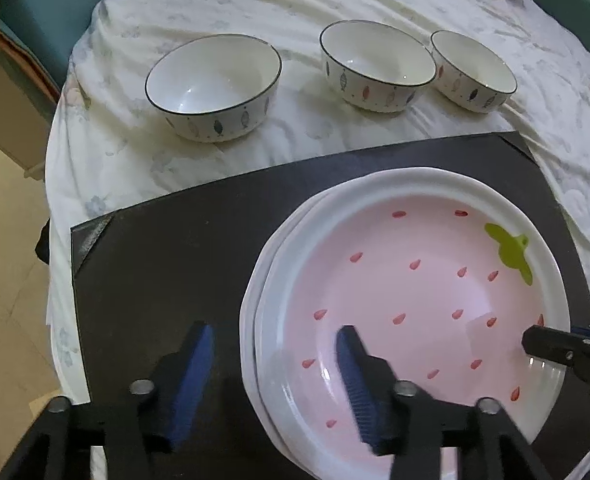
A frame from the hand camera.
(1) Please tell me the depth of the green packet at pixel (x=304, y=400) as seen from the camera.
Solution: No green packet in this image
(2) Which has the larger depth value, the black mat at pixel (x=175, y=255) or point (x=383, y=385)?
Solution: The black mat at pixel (x=175, y=255)
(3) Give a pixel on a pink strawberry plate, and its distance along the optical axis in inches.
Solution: (x=411, y=303), 6.7 inches
